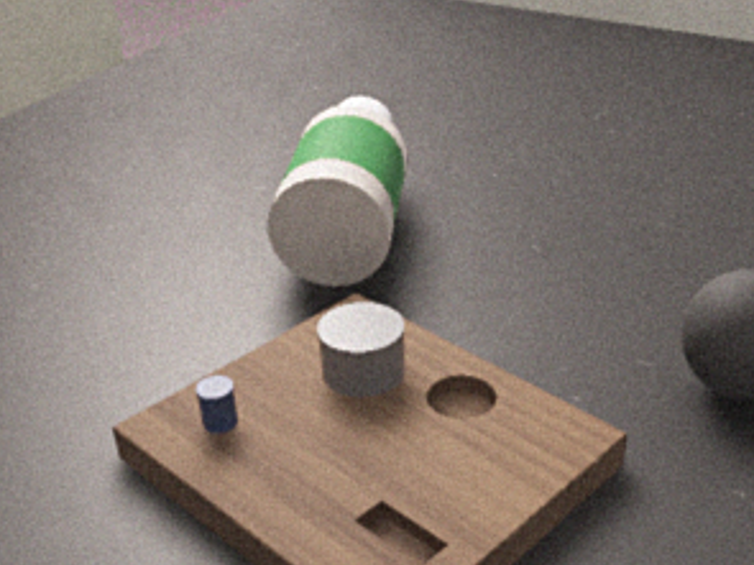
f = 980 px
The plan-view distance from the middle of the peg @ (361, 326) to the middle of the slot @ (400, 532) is 7.3 cm.
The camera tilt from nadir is 58°.
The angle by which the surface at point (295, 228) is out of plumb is 0°.
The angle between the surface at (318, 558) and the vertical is 90°.
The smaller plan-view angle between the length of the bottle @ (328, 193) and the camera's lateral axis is 83°.
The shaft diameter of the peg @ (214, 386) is 1.1 cm.
